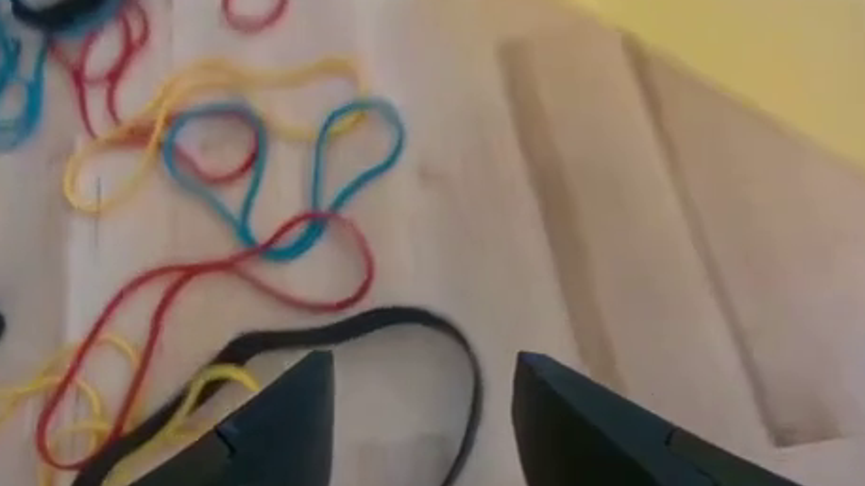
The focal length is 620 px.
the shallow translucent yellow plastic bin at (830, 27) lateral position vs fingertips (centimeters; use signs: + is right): 13.7
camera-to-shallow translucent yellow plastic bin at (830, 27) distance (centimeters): 20.0
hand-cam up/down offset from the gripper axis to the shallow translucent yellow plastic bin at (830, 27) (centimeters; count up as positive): 6.2
